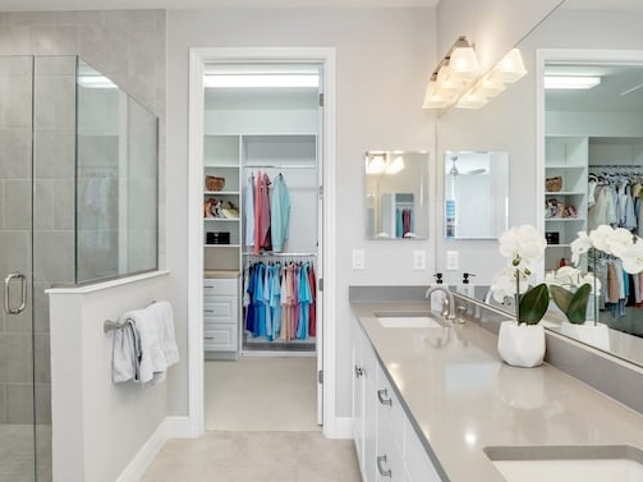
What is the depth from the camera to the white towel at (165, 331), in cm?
236.3
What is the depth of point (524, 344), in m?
1.381
